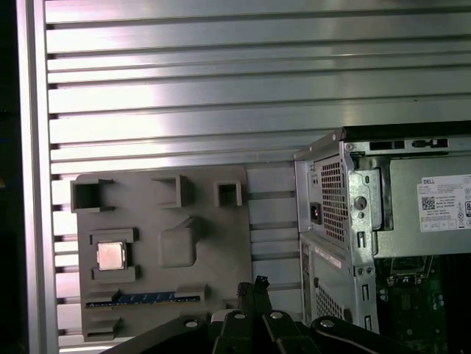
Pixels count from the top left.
If the cpu had to be moved to sit on the centre marker, should it go right or left?
=> right
If the wrist turned the camera away from the cpu, would it be turning left or right?
=> right
